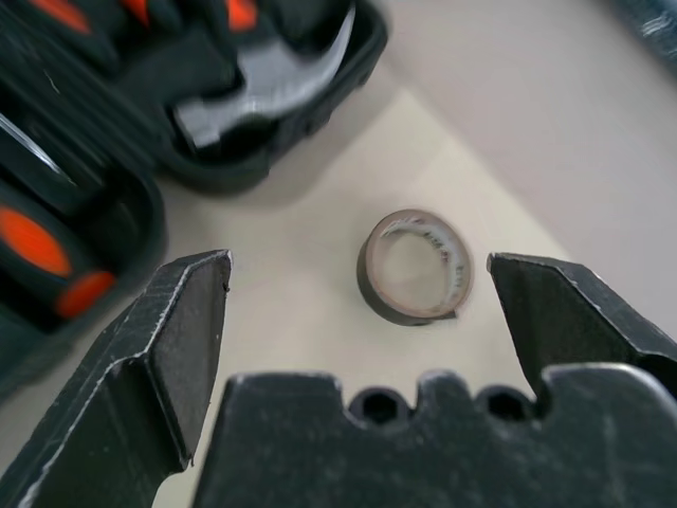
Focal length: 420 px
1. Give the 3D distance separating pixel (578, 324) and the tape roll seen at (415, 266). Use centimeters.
Just about 11.5 cm.
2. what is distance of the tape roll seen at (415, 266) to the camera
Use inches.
It's roughly 7.3 in from the lens.
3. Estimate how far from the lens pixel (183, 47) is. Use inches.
Around 7.1 in.
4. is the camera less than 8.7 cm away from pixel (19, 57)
No.
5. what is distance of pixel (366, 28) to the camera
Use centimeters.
20.1 cm, roughly.
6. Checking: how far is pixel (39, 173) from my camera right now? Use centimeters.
Depth: 15.7 cm.
